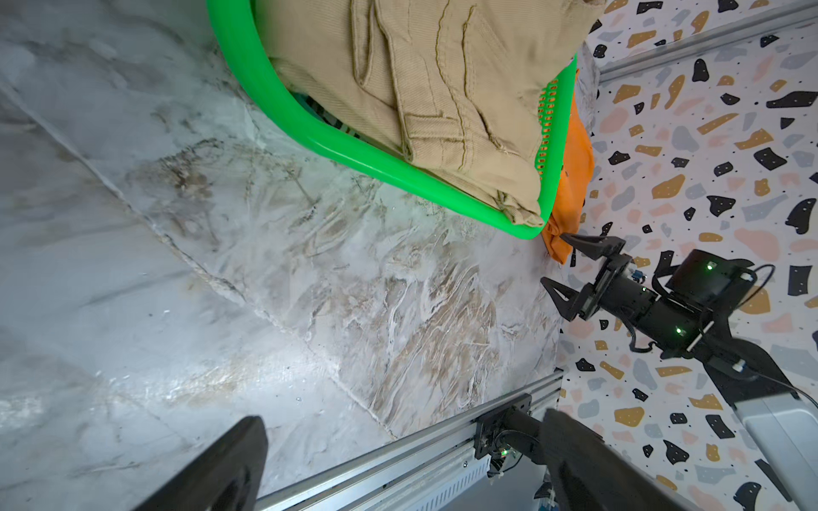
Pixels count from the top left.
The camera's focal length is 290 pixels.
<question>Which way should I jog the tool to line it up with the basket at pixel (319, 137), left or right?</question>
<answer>left</answer>
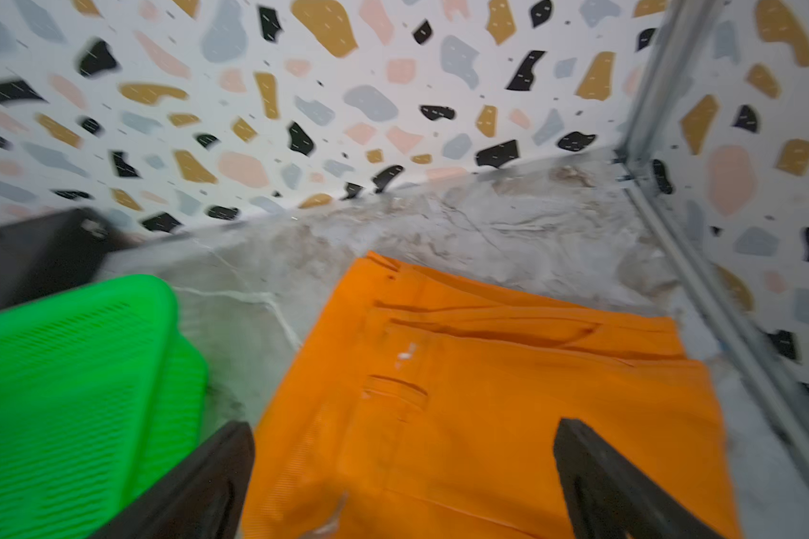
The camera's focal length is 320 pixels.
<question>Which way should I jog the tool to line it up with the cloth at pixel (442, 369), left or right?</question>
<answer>right</answer>
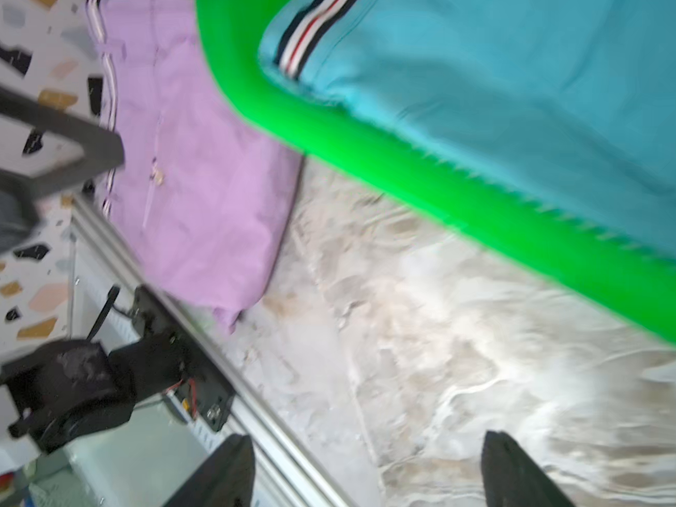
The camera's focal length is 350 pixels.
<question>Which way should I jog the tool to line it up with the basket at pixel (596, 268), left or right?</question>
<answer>right</answer>
